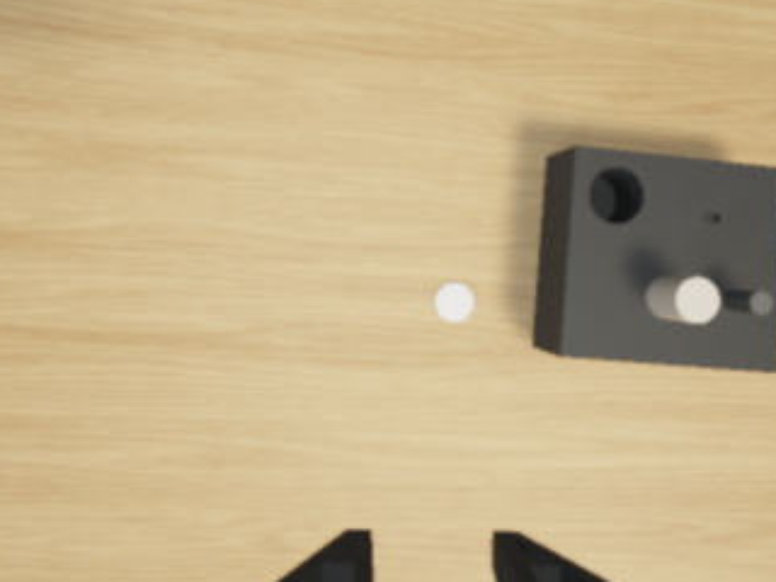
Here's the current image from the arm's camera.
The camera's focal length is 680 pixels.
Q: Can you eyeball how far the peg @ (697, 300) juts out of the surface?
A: Roughly 0.9 inches
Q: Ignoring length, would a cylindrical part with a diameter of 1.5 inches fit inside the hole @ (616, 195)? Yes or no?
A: No
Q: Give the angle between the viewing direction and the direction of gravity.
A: Roughly 10°
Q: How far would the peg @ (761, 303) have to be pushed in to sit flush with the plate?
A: Roughly 0.8 inches
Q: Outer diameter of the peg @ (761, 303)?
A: Roughly 0.4 inches
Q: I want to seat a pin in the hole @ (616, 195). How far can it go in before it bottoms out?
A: Roughly 1.1 inches
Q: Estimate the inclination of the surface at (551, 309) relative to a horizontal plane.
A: Roughly 89°
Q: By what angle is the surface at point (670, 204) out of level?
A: Roughly 0°
